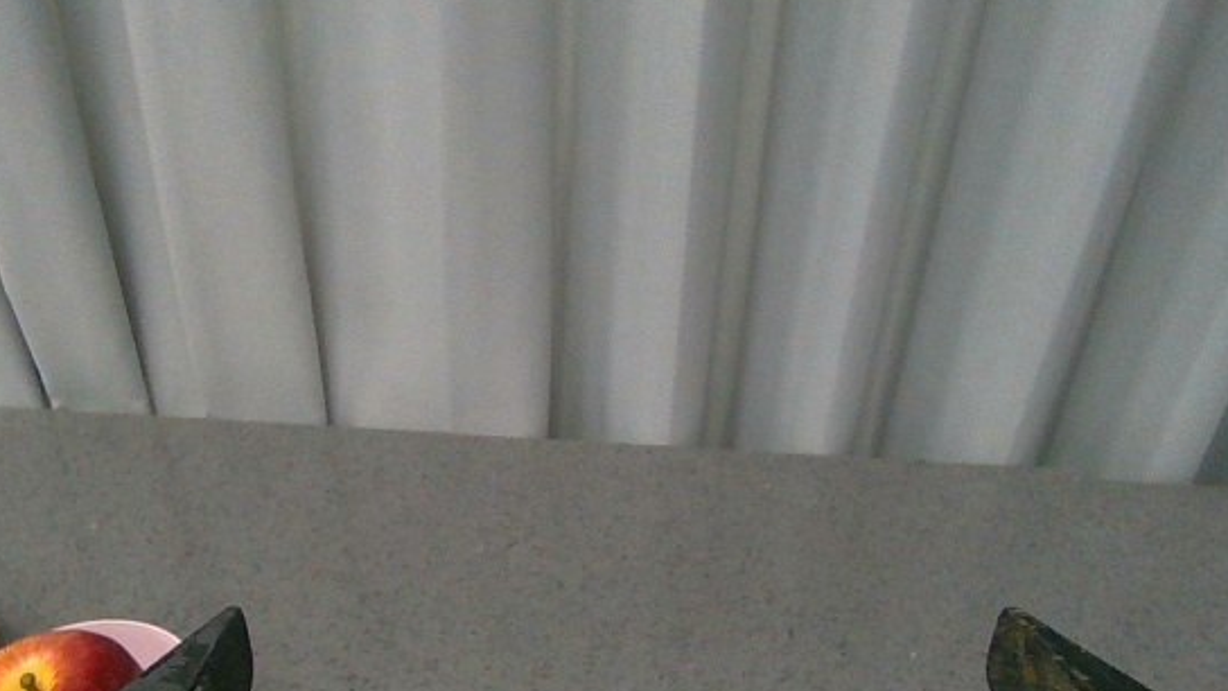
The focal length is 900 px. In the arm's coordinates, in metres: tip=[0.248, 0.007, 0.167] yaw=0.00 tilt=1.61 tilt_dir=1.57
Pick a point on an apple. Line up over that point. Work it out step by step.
Apple: at (34, 687)
Spot straight below the gripper: below the image
Error right in the image ≈ -0.210 m
Error up in the image ≈ 0.191 m
Image right, in the arm's axes = (cos(yaw), sin(yaw)) = (cos(0.00), sin(0.00)) = (1.000, 0.000)
Image up, in the arm's axes = (-sin(yaw), cos(yaw)) = (0.000, 1.000)
Move = error right × image right + error up × image up = -0.210 × (1.000, 0.000) + 0.191 × (0.000, 1.000) = (-0.210, 0.191) m
Goal = tip + move = (0.248, 0.007) + (-0.210, 0.191) = (0.038, 0.198) m
Length of the move = √((-0.210)² + 0.191²) = 0.284 m
Lined up to begin with (within 0.02 m)? 0.284 ≥ 0.02, so no
